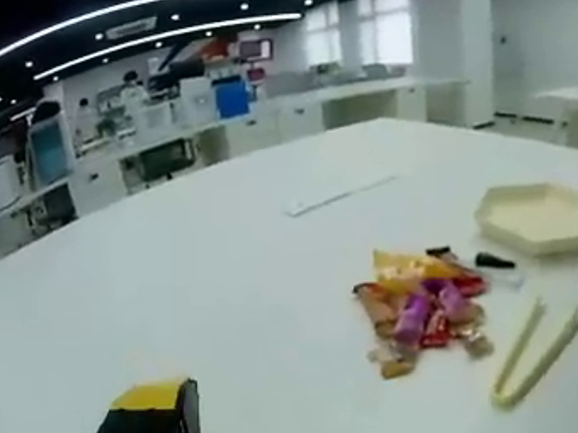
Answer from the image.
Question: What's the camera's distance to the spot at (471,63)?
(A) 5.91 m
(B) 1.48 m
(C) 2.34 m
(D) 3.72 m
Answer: D

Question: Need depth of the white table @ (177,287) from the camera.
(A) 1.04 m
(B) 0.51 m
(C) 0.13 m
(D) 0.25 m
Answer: B

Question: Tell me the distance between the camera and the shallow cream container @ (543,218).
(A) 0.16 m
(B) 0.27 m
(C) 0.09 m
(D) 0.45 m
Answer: D

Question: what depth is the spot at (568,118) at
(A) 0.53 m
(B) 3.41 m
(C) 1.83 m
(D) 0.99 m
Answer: C

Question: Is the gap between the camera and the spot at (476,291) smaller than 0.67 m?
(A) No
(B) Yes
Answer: B

